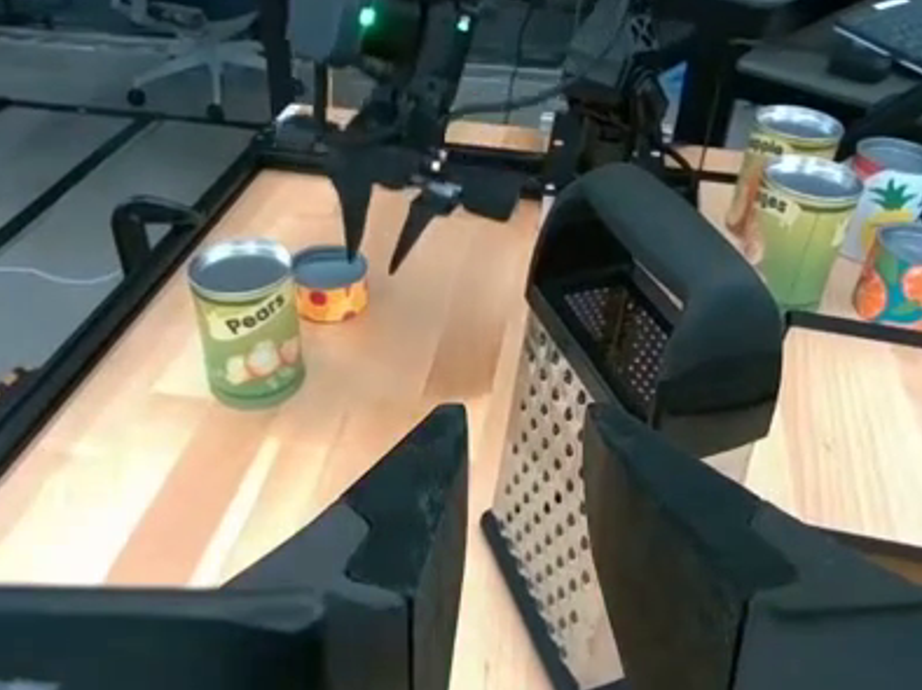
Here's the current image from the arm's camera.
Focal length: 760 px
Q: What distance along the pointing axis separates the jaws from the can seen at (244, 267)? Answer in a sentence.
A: For the fingertips to be even with the can seen at (244, 267), the arm must advance 37.0 cm.
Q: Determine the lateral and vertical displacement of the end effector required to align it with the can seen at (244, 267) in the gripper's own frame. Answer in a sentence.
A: In the gripper's frame, pointing the fingers straight at the can seen at (244, 267) calls for a shift of 14.5 cm left and 9.2 cm down.
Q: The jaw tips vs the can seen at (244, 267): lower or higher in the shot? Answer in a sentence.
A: In the shot, the jaw tips appear lower than the can seen at (244, 267).
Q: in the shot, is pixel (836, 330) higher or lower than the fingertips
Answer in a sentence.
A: Pixel (836, 330) is higher in the shot.
